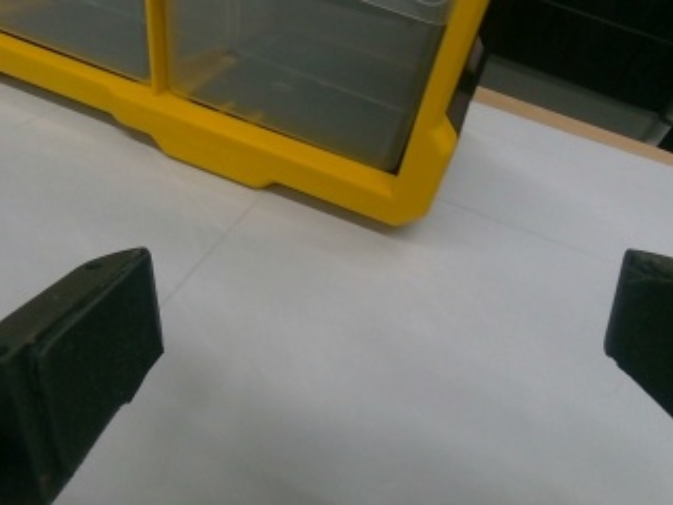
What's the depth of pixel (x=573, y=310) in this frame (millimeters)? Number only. 197
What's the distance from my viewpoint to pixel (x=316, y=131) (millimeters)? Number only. 198
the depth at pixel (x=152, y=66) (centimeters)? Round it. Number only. 20
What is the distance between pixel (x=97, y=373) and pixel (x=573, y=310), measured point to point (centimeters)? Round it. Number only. 19
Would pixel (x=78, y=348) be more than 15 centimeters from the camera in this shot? nope
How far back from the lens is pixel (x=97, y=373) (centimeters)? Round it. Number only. 7
